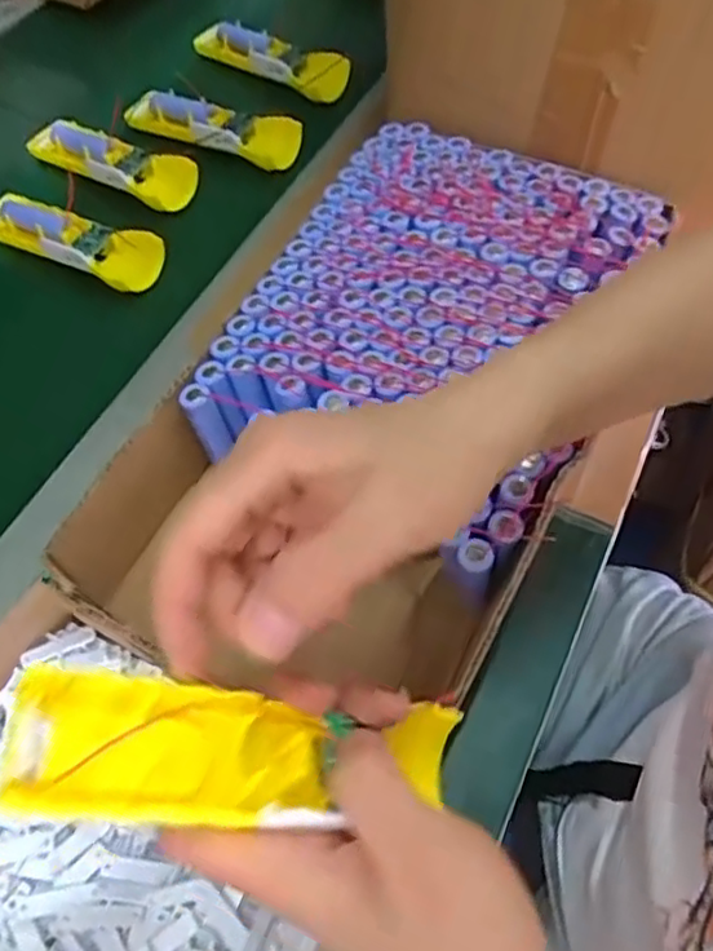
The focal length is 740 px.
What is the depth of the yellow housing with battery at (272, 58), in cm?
67.5
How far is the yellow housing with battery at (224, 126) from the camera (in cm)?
63.0
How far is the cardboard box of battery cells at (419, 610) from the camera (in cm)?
46.2
